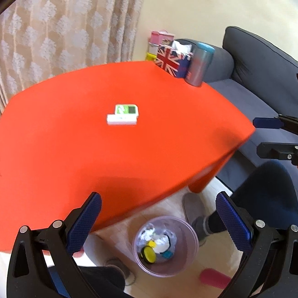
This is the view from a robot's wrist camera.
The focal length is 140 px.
Camera-to-orange desk near [66, 149] range? Round it. Use a full sentence.
Answer: In camera coordinates, the orange desk near [66, 149] has a depth of 22 cm.
Has the point at [177, 57] got more than 30 cm of space between it and the camera?
Answer: yes
Between the orange desk near [66, 149] and the flag-patterned box near [173, 60], how far is it? Round it. Use a full sentence.
Answer: The distance from the flag-patterned box near [173, 60] to the orange desk near [66, 149] is 45 cm.
So how far is the point at [155, 38] from the grey tumbler near [200, 66]? Round it. Use a full sentence.
Answer: The segment joining the point at [155, 38] and the grey tumbler near [200, 66] has a length of 117 cm.
